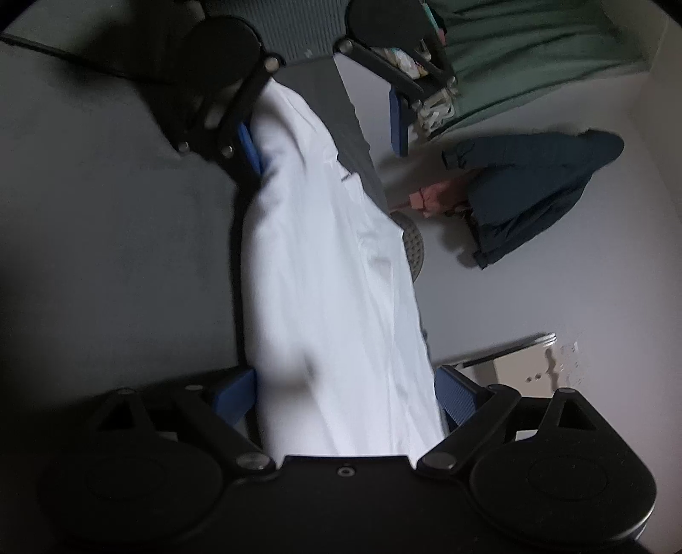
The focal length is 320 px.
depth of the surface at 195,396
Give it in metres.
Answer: 0.082 metres
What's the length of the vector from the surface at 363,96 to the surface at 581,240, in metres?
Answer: 1.251 metres
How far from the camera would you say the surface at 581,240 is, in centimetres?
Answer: 128.0 centimetres
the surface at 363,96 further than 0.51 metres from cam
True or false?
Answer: True
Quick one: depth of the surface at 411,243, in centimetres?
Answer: 163.7 centimetres
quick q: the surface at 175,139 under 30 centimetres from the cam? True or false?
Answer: True
